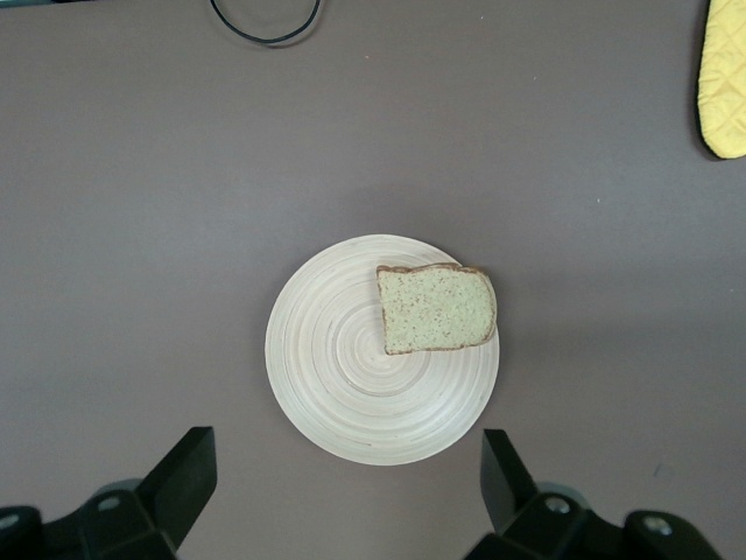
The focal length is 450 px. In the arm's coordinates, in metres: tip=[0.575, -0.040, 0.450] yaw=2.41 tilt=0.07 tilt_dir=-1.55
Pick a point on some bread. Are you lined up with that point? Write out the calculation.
Bread: pixel (438, 306)
Spot straight below the gripper: (384, 319)
Gap right in the picture ≈ 0.069 m
Gap up in the picture ≈ 0.019 m
Picture right, in the arm's axes = (cos(yaw), sin(yaw)) = (cos(2.41), sin(2.41)) = (-0.744, 0.668)
Picture up, in the arm's axes = (-sin(yaw), cos(yaw)) = (-0.668, -0.744)
Move = gap right × picture right + gap up × picture up = 0.069 × (-0.744, 0.668) + 0.019 × (-0.668, -0.744) = (-0.064, 0.032) m
New position = tip + move = (0.575, -0.040) + (-0.064, 0.032) = (0.511, -0.008) m
Distance to move = √((-0.064)² + 0.032²) = 0.072 m
Lined up (within 0.02 m)? 0.072 ≥ 0.02, so no
